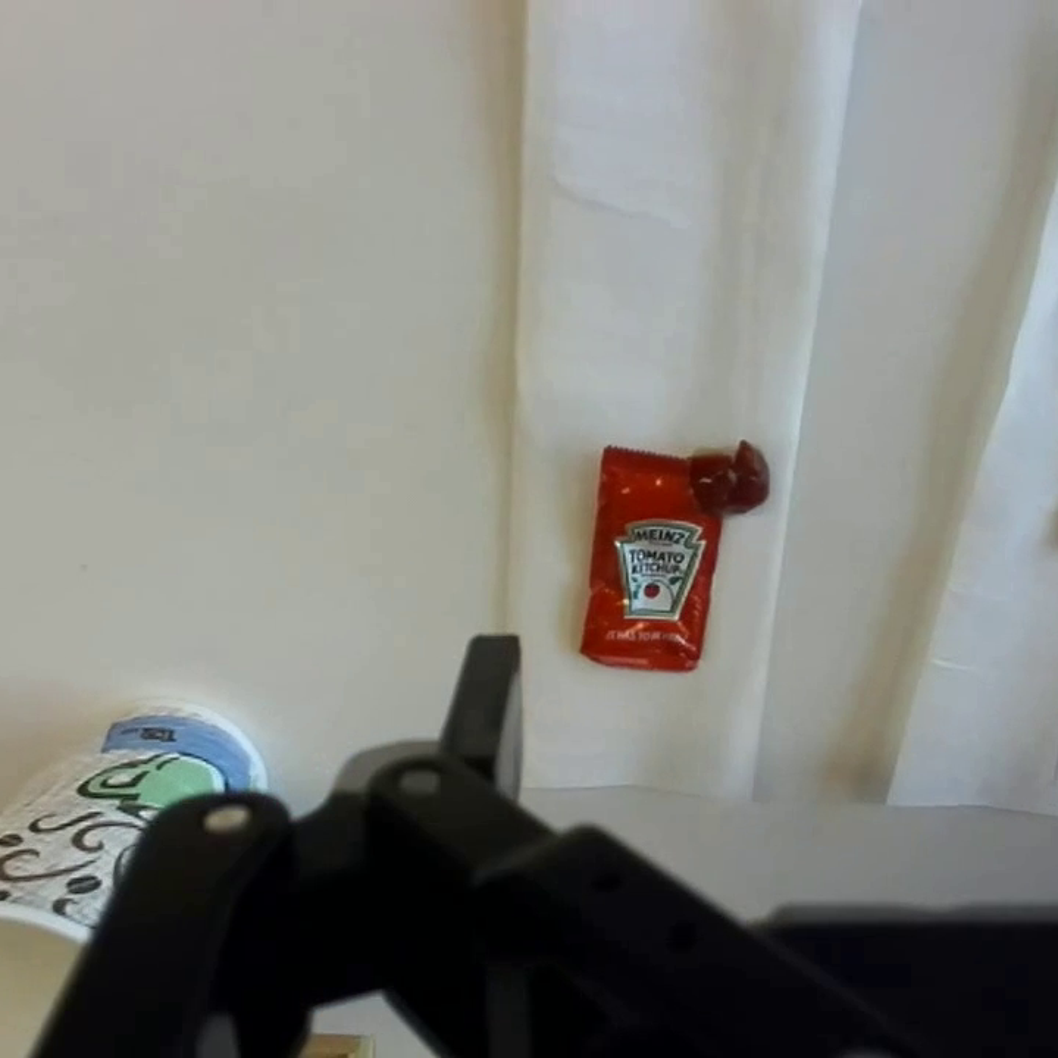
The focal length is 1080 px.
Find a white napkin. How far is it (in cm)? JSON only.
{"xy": [686, 90], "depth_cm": 27.5}
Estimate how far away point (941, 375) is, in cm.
30.3
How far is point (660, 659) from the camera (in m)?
0.331
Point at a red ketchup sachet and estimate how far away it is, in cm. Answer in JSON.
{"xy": [667, 494], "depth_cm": 31.1}
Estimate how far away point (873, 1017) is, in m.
0.075
